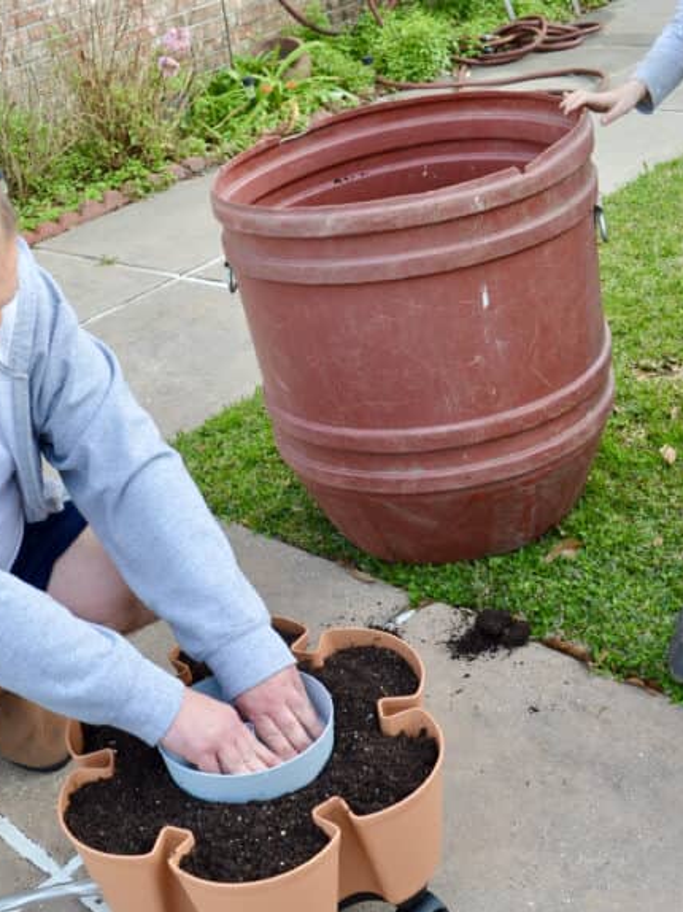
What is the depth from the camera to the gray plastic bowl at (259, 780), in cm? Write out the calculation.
Edge pixels: (160, 748), (333, 748)
True span parallel to the image plane ≈ 25.2 cm
Span in pixels = 333 - 160 = 173 px
Focal length ≈ 1190 px
Depth = focal length * true span / span in pixels = 1190 * 25.2 / 173 = 173.3 cm
